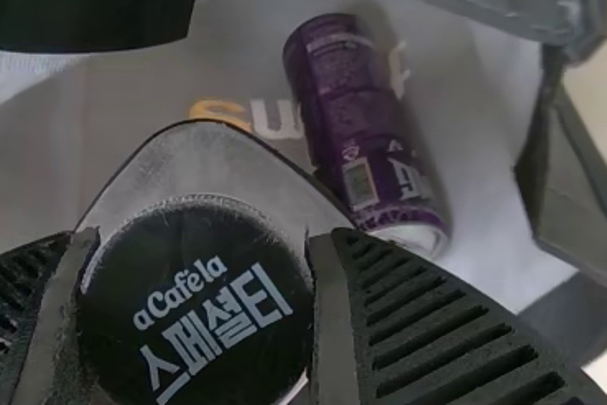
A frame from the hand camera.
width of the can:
54 mm
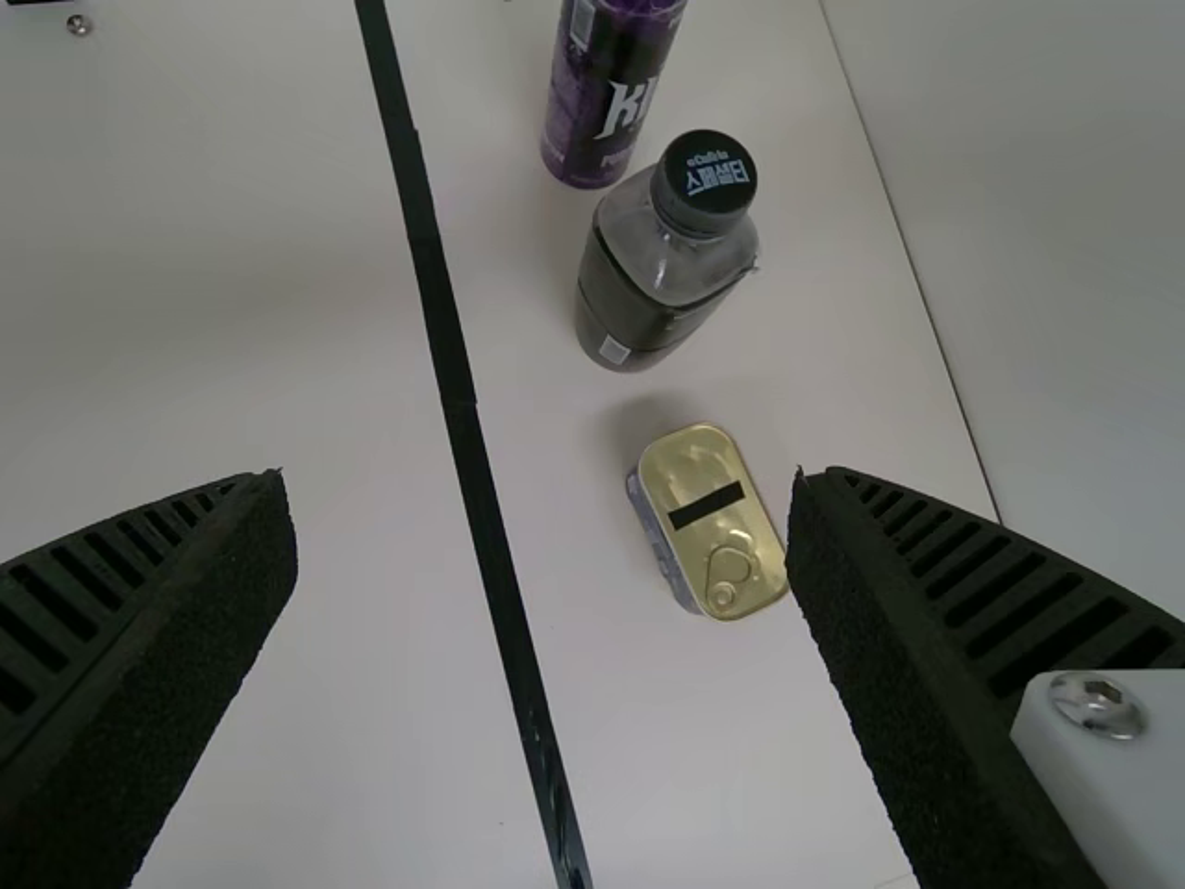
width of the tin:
62 mm
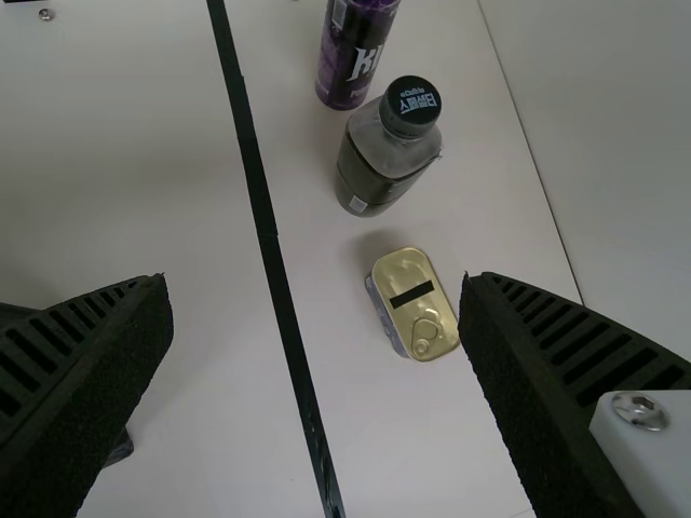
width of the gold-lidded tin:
62 mm
